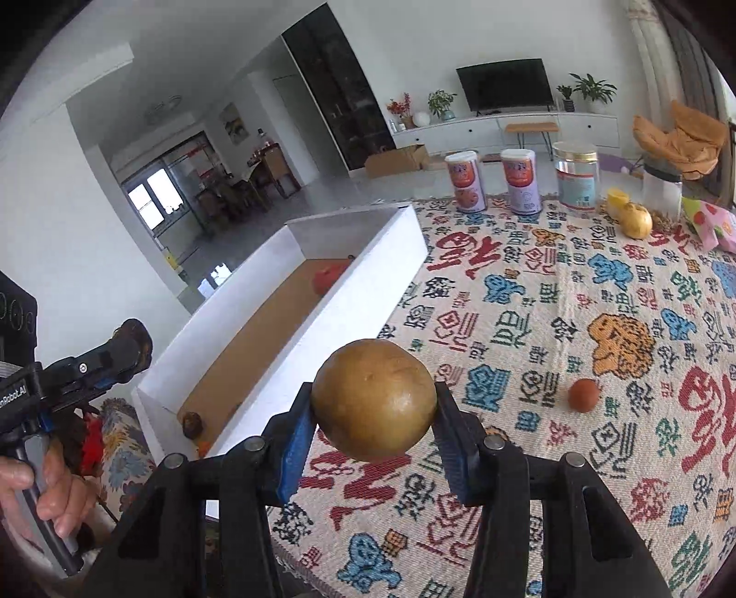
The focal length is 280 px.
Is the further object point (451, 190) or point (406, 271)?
point (451, 190)

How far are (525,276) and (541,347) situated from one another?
12.3 cm

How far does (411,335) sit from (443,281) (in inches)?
4.21

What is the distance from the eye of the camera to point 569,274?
315mm

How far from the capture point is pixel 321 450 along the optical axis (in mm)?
283

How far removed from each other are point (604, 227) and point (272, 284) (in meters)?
0.656

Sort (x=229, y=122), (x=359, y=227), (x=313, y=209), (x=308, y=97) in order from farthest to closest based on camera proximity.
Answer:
(x=229, y=122)
(x=308, y=97)
(x=313, y=209)
(x=359, y=227)

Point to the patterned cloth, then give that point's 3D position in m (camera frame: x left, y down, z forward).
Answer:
(598,299), at (-0.282, -0.022, 0.270)

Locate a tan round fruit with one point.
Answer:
[374,399]

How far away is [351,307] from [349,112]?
3.357m

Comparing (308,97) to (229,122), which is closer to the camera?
(308,97)

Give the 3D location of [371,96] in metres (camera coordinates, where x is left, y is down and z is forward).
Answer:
(0.009, -2.411, 2.410)

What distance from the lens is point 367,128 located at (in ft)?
9.065

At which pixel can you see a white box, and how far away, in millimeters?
[359,272], 332 millimeters

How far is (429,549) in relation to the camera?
0.567 feet

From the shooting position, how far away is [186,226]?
14.017 feet

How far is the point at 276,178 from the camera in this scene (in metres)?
3.798

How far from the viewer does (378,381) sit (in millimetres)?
98

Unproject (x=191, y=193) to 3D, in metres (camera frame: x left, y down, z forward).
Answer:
(3.467, -2.359, 4.244)

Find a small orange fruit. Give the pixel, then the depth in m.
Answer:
(583,394), 0.191 m

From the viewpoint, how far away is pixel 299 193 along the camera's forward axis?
12.483 feet
